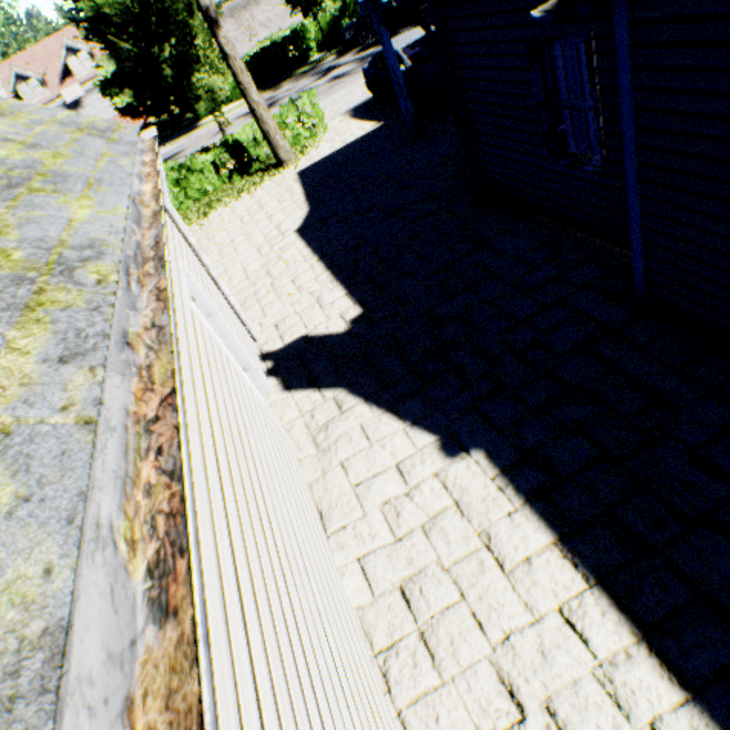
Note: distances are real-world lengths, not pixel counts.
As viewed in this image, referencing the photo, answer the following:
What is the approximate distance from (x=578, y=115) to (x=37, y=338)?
6627mm

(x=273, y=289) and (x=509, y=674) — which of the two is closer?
(x=509, y=674)

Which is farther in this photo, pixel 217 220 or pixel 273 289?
pixel 217 220

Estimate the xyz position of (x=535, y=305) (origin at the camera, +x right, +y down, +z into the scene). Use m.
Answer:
(2.10, -0.75, 6.18)

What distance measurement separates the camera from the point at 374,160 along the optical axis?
1208 centimetres

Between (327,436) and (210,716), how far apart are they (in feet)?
16.9

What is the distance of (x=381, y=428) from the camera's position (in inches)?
224

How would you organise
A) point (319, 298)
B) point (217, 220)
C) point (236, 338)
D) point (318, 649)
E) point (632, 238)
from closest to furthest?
1. point (318, 649)
2. point (632, 238)
3. point (236, 338)
4. point (319, 298)
5. point (217, 220)

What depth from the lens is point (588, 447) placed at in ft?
15.2

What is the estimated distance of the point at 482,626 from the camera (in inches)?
155

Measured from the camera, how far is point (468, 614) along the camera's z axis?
4018 mm

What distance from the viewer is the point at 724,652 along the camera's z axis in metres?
3.35

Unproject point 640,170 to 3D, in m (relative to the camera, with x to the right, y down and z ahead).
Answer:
(2.49, -1.78, 4.51)

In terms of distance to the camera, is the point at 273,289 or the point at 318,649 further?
the point at 273,289

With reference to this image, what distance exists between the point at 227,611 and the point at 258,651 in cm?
25

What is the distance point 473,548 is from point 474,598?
41 centimetres

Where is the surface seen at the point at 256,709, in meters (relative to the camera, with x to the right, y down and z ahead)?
(-0.41, 1.28, 1.90)

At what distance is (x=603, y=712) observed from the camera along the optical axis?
3350mm

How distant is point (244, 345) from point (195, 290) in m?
1.24

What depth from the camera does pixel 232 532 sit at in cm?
260

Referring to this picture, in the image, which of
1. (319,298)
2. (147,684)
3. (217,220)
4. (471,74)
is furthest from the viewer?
(217,220)

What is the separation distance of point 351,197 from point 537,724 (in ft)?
32.2

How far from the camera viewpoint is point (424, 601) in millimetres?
4199
